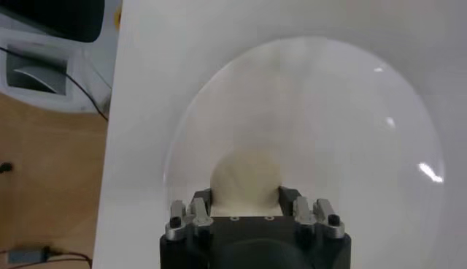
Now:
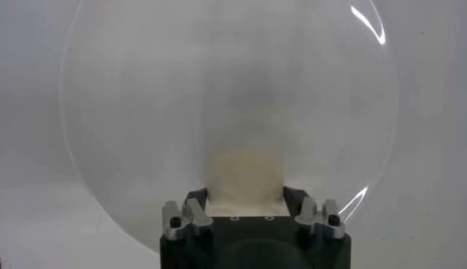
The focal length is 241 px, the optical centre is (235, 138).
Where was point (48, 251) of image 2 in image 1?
out of view
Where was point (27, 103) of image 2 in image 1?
[137, 162]
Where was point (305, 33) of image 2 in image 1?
[365, 129]
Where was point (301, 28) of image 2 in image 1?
[362, 125]
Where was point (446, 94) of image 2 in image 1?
out of view
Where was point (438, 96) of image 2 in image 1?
out of view
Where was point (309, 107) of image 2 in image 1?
[360, 192]
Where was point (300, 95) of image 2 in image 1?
[354, 180]
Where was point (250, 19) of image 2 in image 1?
[320, 114]
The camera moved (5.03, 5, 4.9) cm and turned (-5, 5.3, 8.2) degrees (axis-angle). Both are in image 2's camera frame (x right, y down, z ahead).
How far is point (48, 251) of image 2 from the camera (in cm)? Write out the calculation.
Match in image 1: out of view, so can't triangulate
Depth by eye ~ 21.7 cm
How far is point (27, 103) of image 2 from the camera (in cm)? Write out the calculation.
Match in image 1: (137, 162)
Lens distortion: small
With the camera's turn undone = (137, 162) rotated by (5, -5.3, -8.2) degrees = (114, 157)
Parallax in x = 114 - 27 = 87 px
Pixels from centre = 114 - 235 = -121 px
Depth = (focal length * move right - pixels from centre * move ahead) / parallax = (241 * 5.03 - (-121) * 4.9) / 87 = (1212.23 - (-592.9)) / 87 = 1805.13 / 87 = 20.7 cm
